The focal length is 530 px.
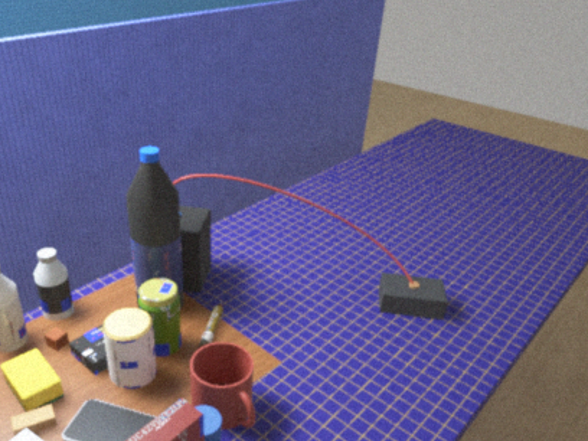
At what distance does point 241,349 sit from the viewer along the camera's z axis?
784 mm

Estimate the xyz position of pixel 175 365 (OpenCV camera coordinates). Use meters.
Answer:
(-0.197, 0.240, 0.859)

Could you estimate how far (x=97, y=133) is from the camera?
1.26 metres

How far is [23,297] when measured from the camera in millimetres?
1244

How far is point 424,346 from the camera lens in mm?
956

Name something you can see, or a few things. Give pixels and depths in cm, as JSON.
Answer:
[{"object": "bottle", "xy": [0, 310], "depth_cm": 80.8}, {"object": "can", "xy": [130, 348], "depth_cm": 75.9}]

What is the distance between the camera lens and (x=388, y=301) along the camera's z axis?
1013 millimetres

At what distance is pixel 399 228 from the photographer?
132.2cm

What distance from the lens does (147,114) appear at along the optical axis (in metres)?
1.36

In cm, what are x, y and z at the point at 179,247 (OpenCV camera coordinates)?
(-20.2, 4.7, 92.5)

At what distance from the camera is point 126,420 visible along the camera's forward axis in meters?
0.74
